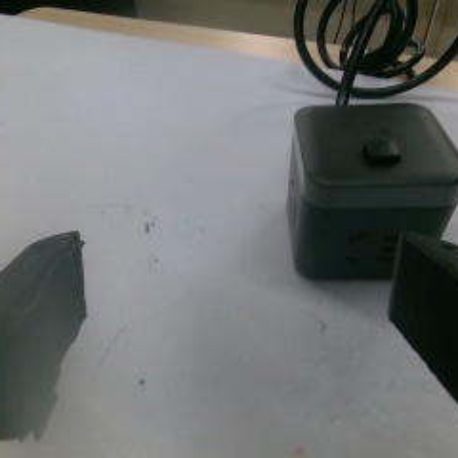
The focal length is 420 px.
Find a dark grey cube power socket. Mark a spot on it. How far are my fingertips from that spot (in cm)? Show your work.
Where the fingertips would meet: at (232, 252), depth ~ 11.2 cm
Dark grey cube power socket: at (378, 166), depth ~ 15.5 cm
Forward = object depth - fingertip depth = 15.5 - 11.2 = 4.3 cm
Right of the fingertips ~ 5.8 cm
Down from the fingertips ~ -3.0 cm
Distance = sqrt(forward**2 + right**2 + down**2) = sqrt(4.3**2 + 5.8**2 + (-3.0)**2) = 7.8 cm
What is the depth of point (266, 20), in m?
1.409
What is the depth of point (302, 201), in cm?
16.6
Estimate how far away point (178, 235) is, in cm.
21.7
